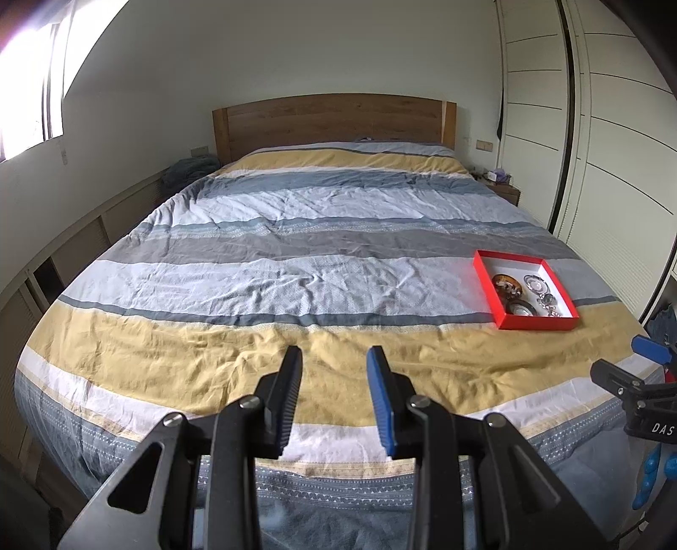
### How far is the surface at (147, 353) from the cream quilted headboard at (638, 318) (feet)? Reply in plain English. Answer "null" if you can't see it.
null

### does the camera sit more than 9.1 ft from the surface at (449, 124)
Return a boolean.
False

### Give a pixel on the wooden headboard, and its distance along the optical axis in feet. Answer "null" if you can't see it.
(334, 120), 5.3 ft

